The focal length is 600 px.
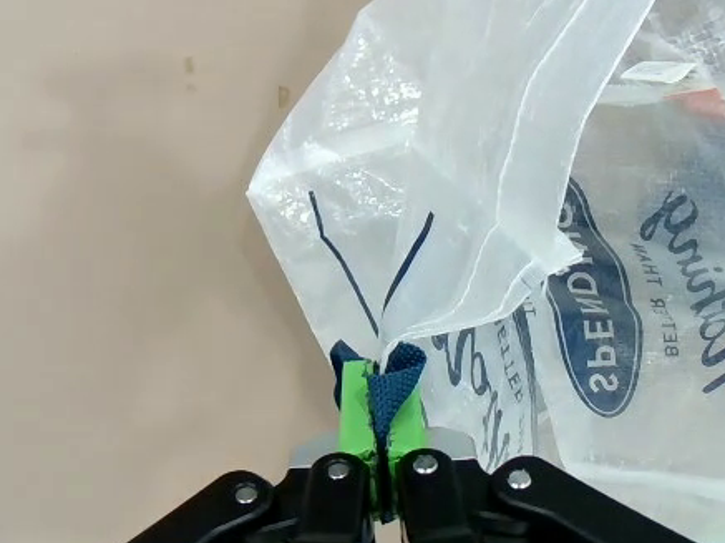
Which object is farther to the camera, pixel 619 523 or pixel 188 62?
pixel 188 62

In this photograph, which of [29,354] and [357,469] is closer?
[357,469]

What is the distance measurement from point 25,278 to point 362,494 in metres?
0.315

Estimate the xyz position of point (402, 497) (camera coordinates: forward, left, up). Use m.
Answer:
(0.102, -0.007, -0.041)

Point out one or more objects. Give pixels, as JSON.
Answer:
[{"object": "bag", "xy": [661, 251]}]

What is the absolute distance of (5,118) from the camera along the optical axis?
0.314m

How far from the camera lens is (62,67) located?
31.6 cm

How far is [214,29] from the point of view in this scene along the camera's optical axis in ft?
1.087

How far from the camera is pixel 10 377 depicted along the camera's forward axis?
0.340m

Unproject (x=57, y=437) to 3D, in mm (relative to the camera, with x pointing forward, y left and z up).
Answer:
(352, 204, -109)

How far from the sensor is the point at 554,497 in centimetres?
9.7

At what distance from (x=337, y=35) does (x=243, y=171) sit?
3.97 inches

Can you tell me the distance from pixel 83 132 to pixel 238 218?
109 mm

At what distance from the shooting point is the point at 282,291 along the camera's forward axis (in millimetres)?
367

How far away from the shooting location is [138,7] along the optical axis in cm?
32.0

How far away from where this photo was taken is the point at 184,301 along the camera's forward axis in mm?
356

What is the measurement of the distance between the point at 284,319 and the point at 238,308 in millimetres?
30

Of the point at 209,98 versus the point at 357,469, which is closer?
the point at 357,469
